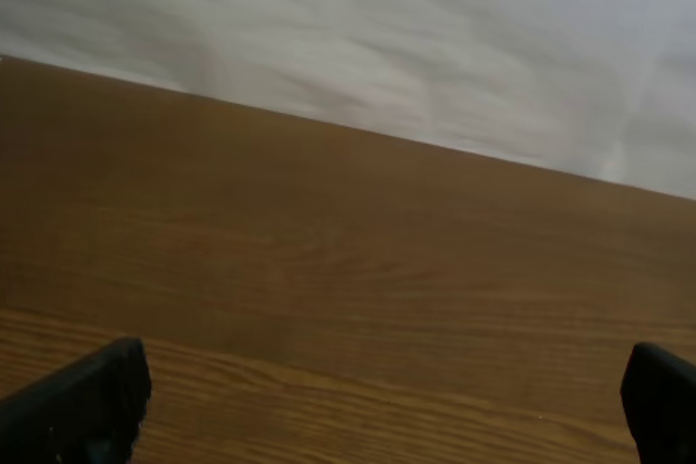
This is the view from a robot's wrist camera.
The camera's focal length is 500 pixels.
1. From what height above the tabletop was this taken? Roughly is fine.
The camera is at 26 cm.
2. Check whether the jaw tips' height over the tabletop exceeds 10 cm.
Yep
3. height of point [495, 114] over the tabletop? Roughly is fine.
It's 5 cm up.
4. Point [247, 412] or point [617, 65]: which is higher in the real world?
Point [617, 65] is higher.
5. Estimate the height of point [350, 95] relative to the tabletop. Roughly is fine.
It's 4 cm up.
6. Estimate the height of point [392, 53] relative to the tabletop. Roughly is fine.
It's 10 cm up.
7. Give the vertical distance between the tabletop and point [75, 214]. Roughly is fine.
It's 0 cm up.
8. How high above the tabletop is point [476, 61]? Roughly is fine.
It's 11 cm up.
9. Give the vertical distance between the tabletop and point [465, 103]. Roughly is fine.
Its height is 6 cm.
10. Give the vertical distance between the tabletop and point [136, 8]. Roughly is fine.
Its height is 9 cm.
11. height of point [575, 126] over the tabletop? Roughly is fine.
Its height is 6 cm.
